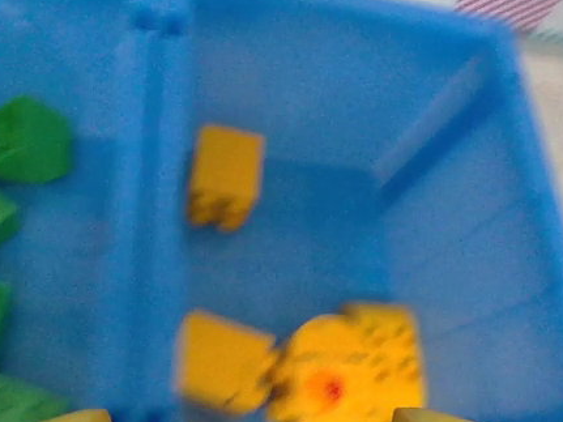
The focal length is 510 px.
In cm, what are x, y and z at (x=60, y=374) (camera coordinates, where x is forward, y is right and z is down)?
(21.6, -9.7, 7.2)

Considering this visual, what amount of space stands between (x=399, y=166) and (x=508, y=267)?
10.7cm

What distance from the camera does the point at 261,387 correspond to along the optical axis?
0.707ft

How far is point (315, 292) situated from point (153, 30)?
15.3cm

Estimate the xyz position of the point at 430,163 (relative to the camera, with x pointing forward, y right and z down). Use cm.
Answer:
(26.6, 7.5, -2.3)

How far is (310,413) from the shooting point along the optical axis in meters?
0.211

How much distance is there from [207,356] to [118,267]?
90mm

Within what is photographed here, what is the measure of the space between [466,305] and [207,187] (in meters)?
0.129

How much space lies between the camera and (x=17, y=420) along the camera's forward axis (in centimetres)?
18.7

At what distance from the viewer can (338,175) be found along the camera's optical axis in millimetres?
312

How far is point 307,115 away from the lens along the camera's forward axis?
0.272 m

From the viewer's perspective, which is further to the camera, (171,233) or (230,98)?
(230,98)

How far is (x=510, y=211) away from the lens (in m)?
0.208

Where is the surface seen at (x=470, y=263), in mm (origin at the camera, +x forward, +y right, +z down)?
(224, 81, 23)

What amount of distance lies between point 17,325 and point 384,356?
0.556ft

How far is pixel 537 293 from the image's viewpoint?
187 millimetres

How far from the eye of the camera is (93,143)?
27.1 centimetres

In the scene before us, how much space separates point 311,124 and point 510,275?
0.416ft

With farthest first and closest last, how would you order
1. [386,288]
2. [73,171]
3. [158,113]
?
[386,288]
[73,171]
[158,113]

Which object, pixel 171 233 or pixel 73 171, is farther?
pixel 73 171

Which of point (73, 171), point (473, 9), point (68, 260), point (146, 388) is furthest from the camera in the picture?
point (473, 9)

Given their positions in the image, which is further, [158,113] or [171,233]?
[158,113]

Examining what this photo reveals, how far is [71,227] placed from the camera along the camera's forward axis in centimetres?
24.8
